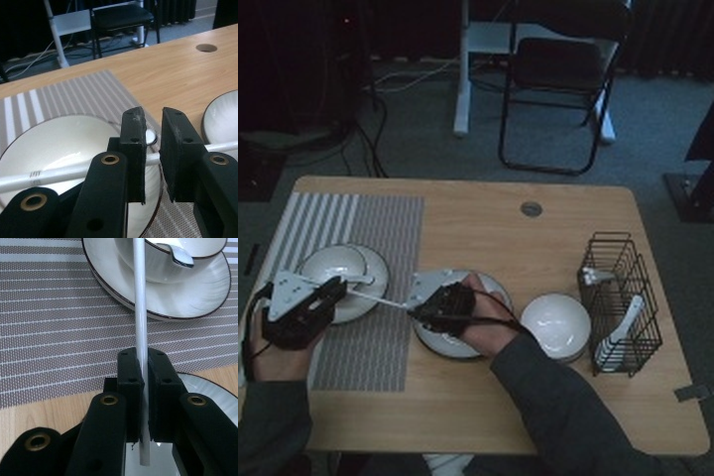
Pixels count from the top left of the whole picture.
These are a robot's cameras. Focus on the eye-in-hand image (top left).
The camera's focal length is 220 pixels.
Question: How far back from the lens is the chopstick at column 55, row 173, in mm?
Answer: Depth: 102 mm.

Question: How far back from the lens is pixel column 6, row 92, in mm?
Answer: Depth: 426 mm.

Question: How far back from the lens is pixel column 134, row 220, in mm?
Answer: Depth: 204 mm.

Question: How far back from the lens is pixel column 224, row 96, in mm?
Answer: Depth: 293 mm.

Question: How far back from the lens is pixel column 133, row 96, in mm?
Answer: Depth: 378 mm.

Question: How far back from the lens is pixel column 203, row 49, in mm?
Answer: Depth: 500 mm.

